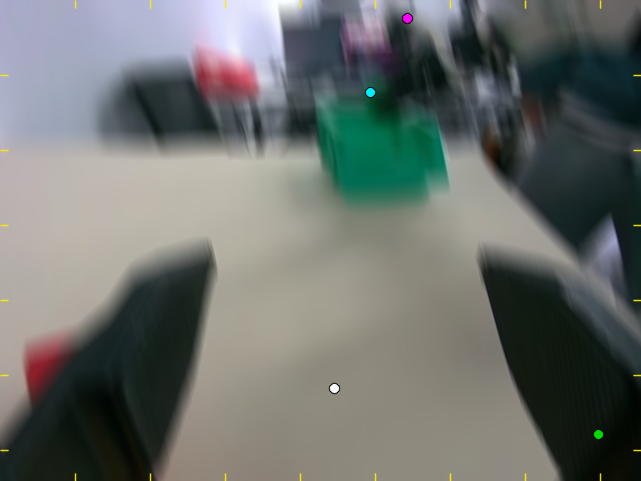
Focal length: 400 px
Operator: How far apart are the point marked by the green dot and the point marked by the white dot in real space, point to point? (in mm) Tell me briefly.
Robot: Looks like 186 mm.
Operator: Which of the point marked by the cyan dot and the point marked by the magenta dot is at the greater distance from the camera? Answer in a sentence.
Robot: The farther one is the point marked by the cyan dot.
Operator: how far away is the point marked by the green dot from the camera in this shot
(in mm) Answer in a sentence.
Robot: I'd estimate 60 mm.
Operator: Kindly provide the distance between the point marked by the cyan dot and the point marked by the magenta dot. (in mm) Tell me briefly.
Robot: Close to 139 mm.
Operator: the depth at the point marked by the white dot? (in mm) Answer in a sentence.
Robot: It's roughly 234 mm from the lens.
